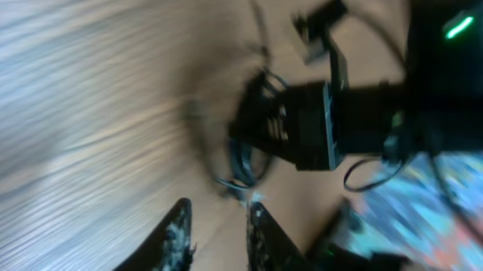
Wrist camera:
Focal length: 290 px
Operator: How far does the small green light at (469,19) sit from the gripper fingertips (cm)? A rough figure will do.
Robot: 15
